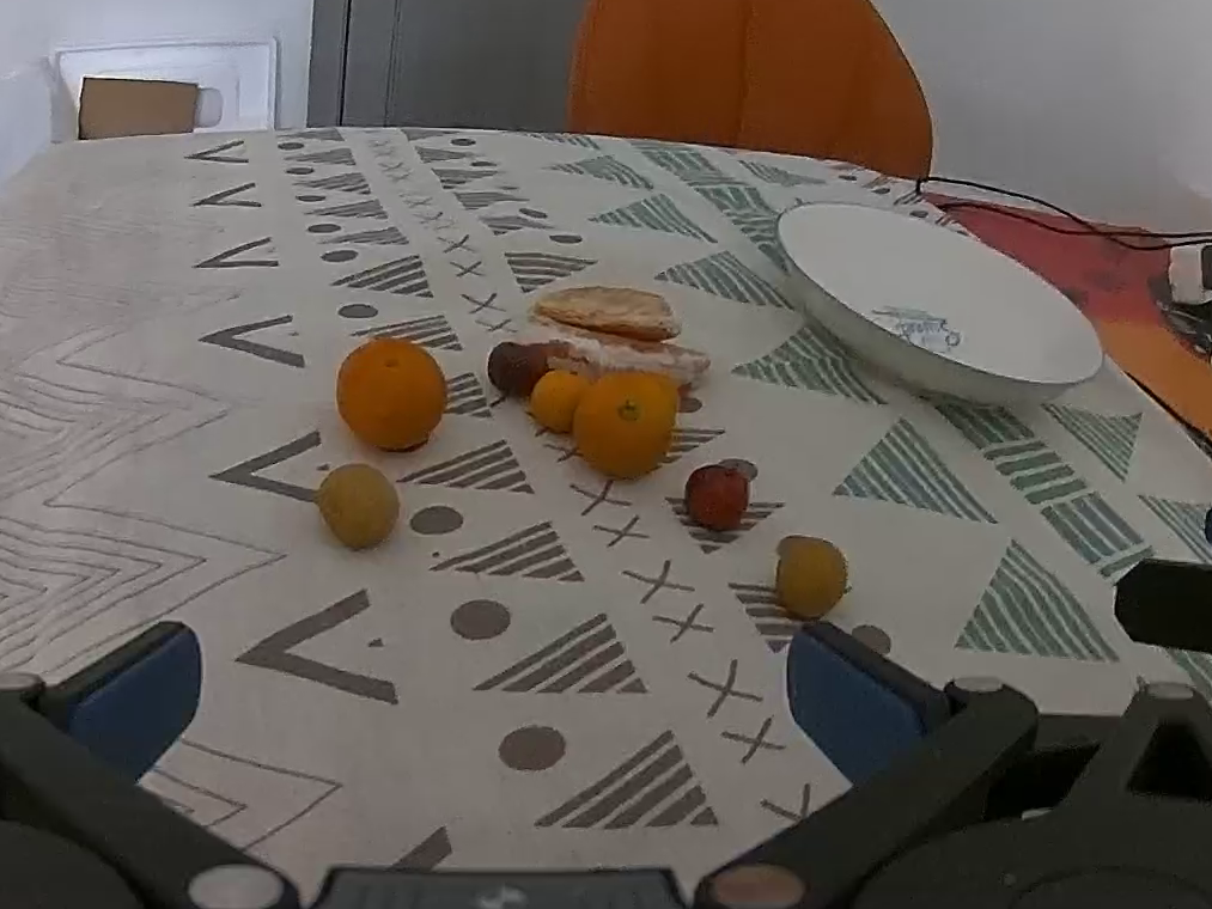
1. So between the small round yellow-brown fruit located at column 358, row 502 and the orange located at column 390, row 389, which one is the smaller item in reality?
The small round yellow-brown fruit.
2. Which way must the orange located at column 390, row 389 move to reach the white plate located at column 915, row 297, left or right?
Right.
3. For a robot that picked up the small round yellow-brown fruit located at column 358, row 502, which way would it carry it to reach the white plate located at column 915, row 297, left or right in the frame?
Right.
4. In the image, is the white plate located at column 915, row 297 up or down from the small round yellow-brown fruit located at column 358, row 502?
Up.
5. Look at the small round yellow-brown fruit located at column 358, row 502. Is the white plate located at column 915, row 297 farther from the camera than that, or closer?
Farther.
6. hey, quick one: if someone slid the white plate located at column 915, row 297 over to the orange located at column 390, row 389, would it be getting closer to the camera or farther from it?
Closer.
